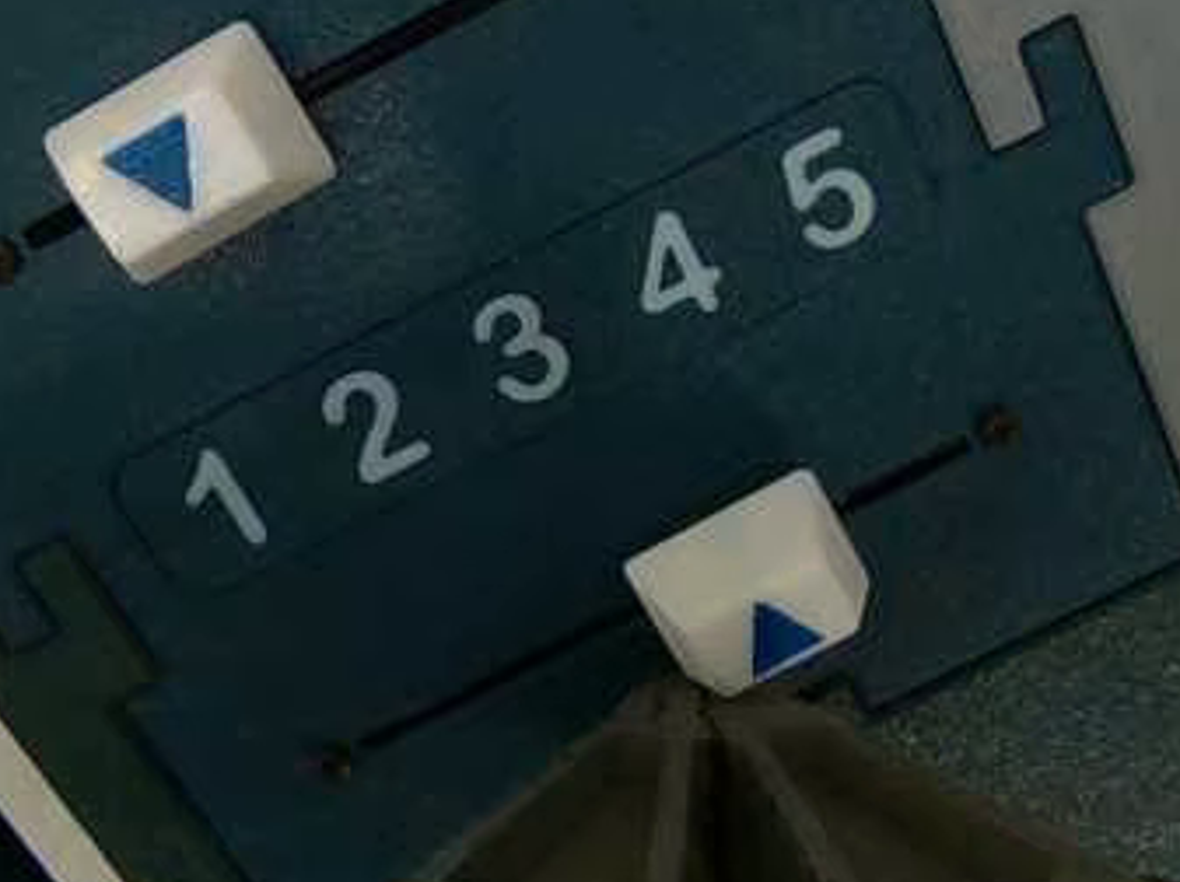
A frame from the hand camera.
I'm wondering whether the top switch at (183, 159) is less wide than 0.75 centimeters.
no
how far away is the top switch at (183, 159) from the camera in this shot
4.5 inches
